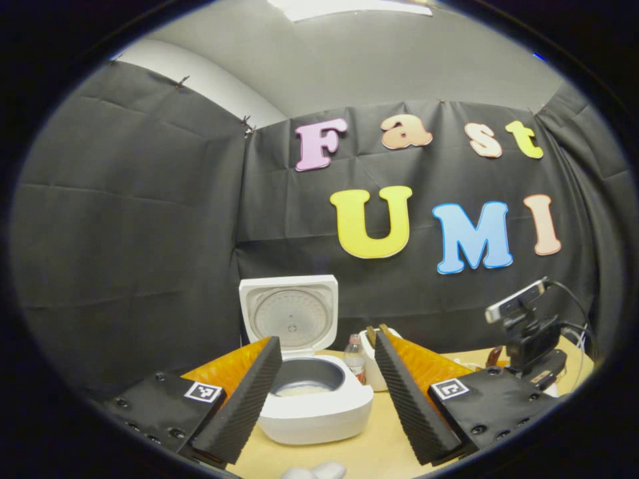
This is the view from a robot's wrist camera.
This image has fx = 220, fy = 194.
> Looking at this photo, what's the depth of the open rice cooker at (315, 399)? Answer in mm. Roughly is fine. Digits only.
331
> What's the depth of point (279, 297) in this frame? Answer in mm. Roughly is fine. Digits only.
541
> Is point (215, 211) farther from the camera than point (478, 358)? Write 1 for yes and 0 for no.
1
